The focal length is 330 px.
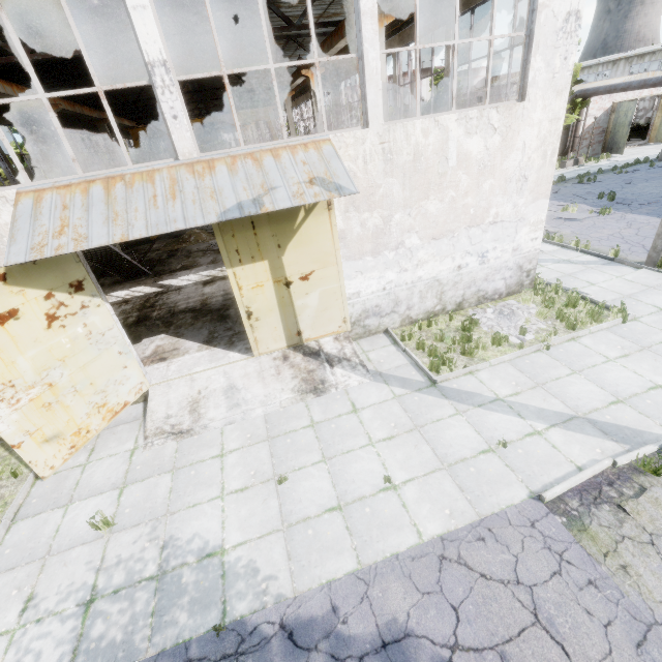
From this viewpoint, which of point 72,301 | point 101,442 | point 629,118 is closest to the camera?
point 72,301

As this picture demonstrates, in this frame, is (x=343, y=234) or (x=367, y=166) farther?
(x=343, y=234)

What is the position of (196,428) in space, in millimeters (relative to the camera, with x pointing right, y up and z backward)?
(-3141, -2275, -7703)

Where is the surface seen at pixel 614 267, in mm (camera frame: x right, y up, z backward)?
(9898, 2218, -11539)

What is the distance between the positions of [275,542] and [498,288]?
9.45m

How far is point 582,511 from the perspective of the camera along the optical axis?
5.04m

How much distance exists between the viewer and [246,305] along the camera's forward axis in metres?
8.46

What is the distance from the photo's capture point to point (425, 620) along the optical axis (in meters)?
4.23

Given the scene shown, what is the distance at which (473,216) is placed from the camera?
9133mm

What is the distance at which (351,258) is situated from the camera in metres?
8.68

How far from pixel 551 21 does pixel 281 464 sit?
1129 cm

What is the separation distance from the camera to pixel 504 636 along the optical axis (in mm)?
3990

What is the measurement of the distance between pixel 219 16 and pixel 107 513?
58.6ft

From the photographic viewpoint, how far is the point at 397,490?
575cm

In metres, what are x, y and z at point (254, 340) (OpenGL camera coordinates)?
(-2.07, -0.27, -8.99)

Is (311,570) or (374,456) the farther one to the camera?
(374,456)

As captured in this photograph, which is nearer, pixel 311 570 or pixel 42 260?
pixel 311 570

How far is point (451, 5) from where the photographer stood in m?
10.7

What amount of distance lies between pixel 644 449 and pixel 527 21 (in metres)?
9.20

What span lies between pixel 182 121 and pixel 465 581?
9008 mm

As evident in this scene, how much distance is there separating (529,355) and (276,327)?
256 inches

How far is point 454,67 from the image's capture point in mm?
7430

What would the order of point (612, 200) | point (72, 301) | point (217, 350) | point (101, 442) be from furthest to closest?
point (612, 200) > point (217, 350) > point (101, 442) > point (72, 301)
